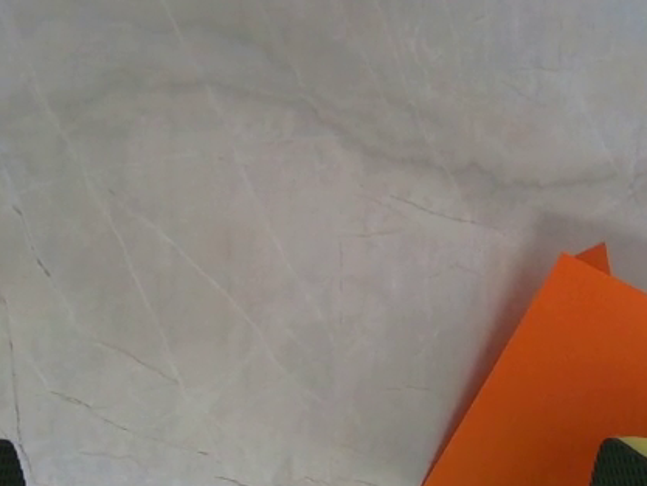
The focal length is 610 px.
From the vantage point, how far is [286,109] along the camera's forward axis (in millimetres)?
170

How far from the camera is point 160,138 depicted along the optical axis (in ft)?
0.516

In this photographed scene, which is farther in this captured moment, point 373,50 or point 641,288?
point 641,288

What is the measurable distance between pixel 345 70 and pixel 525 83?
6.4 centimetres

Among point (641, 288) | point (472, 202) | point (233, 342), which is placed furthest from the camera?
point (641, 288)

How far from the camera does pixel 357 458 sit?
0.193m

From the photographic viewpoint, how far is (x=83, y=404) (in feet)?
0.519

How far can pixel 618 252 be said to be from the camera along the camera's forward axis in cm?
22.5

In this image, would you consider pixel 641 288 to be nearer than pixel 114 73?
No

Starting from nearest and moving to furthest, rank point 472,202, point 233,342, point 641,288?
point 233,342, point 472,202, point 641,288

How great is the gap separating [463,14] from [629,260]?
0.111 m

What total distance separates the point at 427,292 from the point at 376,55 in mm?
75

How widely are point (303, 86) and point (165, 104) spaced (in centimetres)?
3.9

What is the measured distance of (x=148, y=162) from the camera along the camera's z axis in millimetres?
157

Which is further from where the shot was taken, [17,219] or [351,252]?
[351,252]

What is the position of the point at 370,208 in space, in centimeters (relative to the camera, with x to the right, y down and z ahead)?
(1.4, -1.0, 18.4)

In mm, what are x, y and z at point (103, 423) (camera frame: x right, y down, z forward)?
(-59, 48, 161)

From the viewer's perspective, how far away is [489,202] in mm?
200

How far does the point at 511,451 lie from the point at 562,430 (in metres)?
0.017

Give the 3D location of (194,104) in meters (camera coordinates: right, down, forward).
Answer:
(-0.034, -0.037, 0.160)

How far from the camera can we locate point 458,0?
0.611 feet

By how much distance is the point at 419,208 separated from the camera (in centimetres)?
19.0
